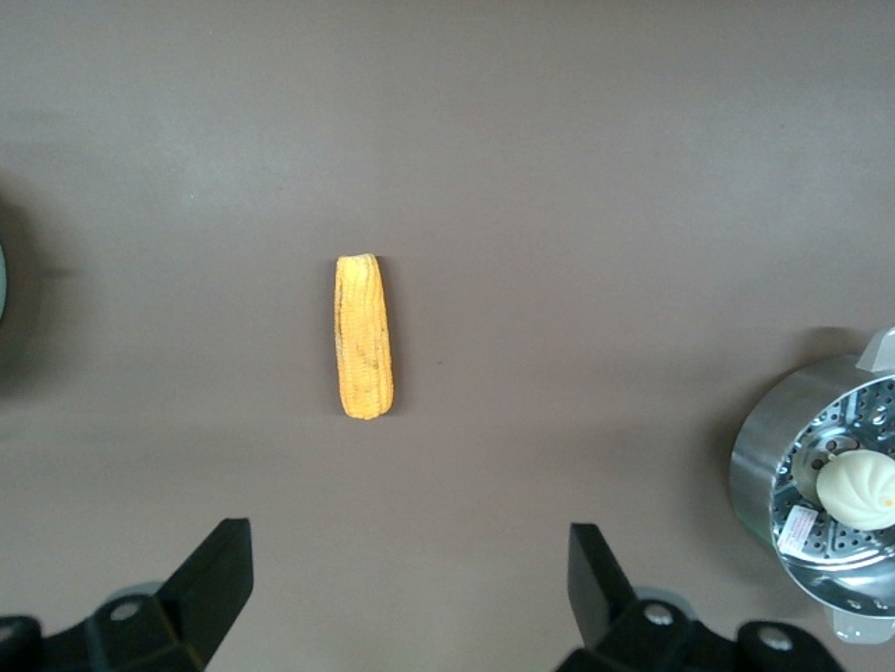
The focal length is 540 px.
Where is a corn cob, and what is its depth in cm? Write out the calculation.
Position in the image: (364, 336)
Opposite edges: (354, 256), (369, 419)
Apparent size = sqrt((369 - 354)^2 + (419 - 256)^2) = 164 px
True size: about 15.3 cm
Distance = focal length * true size / apparent size = 540 * 15.3 / 164 = 50.4 cm
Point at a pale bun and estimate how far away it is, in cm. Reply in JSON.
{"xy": [856, 489], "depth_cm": 52.1}
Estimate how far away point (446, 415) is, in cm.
55.4
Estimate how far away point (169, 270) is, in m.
0.53
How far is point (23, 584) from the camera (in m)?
0.59
